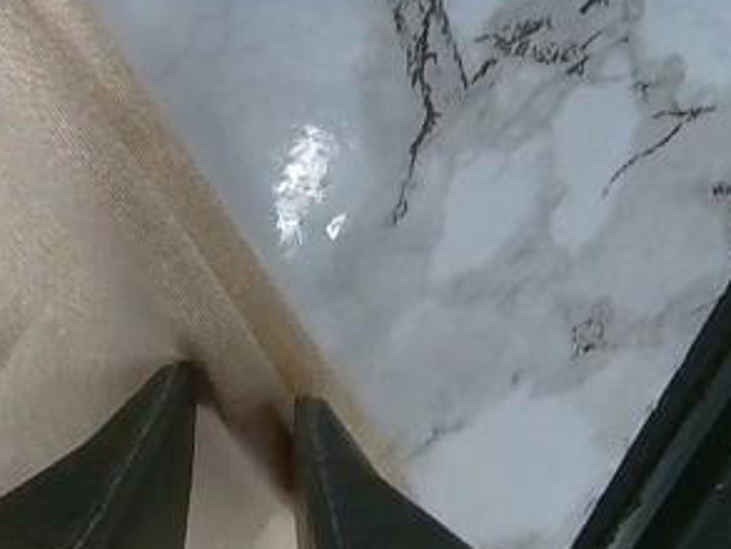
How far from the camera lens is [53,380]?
0.148 m

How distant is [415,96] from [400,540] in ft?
0.266

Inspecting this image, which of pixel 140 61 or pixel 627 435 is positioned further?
pixel 627 435

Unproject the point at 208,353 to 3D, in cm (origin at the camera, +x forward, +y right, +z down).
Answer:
(15.3, -2.5, 1.2)

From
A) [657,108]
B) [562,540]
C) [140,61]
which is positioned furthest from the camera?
[562,540]

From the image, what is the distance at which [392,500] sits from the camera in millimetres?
99

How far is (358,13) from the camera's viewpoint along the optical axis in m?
0.145

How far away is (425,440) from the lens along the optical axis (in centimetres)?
17.2

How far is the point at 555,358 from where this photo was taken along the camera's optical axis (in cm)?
17.3

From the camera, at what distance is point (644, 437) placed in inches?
7.24

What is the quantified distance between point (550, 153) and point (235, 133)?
1.99 inches

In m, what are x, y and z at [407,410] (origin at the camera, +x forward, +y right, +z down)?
(0.169, 0.007, 0.023)

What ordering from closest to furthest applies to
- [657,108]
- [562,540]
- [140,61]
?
1. [140,61]
2. [657,108]
3. [562,540]

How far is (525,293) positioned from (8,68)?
8.9 centimetres

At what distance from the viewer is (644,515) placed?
0.629ft

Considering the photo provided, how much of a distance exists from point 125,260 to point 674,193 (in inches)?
3.56

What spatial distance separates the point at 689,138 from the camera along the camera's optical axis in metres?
0.164

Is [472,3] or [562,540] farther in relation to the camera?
[562,540]

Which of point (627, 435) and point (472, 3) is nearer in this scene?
point (472, 3)

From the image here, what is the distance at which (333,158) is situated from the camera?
15.2cm

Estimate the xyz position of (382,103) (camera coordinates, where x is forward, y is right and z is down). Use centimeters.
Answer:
(15.0, 0.2, -2.6)

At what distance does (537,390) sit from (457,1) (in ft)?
0.224
